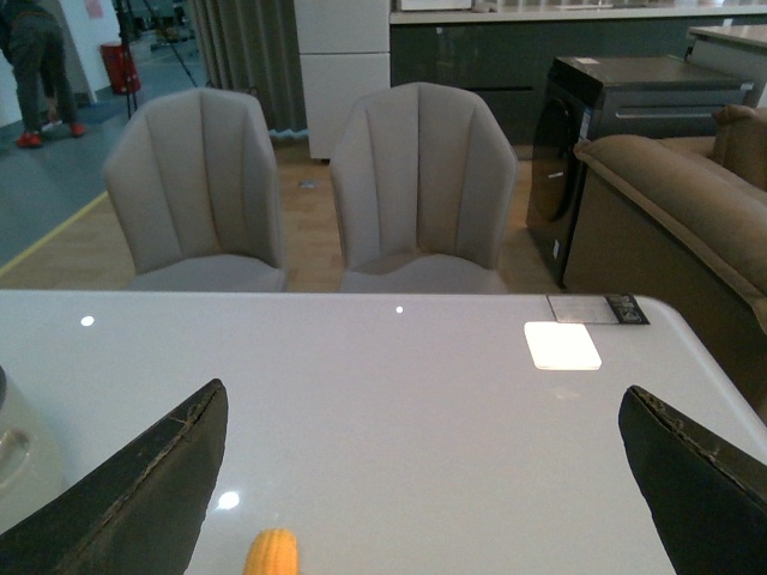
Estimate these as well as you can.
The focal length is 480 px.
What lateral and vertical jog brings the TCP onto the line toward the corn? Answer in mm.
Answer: 95 millimeters to the left and 292 millimeters down
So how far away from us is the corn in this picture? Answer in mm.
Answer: 369 millimeters
